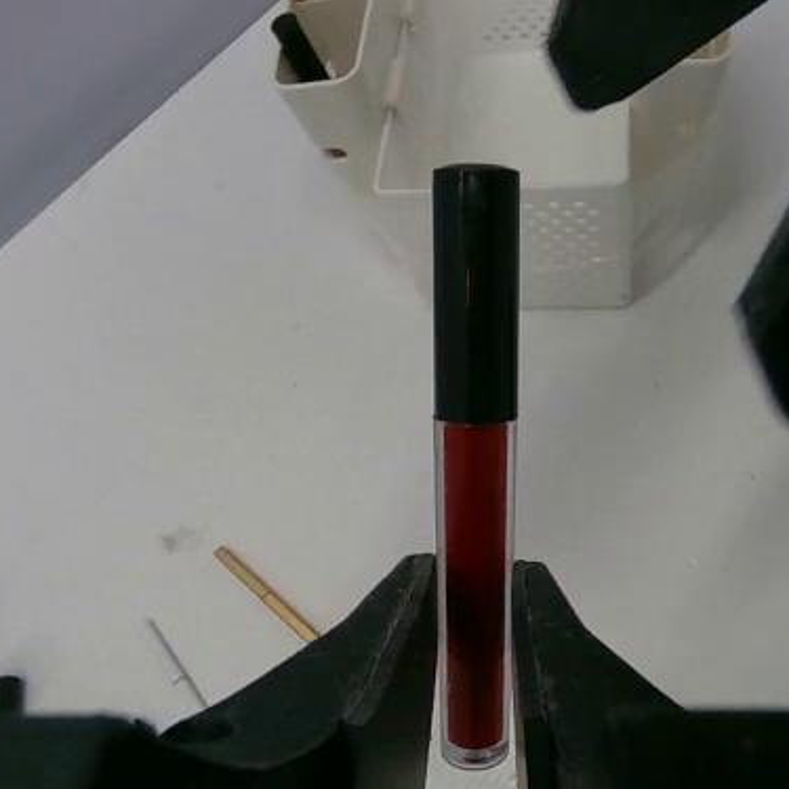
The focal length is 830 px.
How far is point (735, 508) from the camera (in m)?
0.41
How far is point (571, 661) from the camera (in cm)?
9.6
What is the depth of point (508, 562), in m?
0.14
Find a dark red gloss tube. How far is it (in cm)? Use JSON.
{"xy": [476, 198], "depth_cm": 11.9}
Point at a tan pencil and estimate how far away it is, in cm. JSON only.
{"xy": [228, 556], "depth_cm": 43.0}
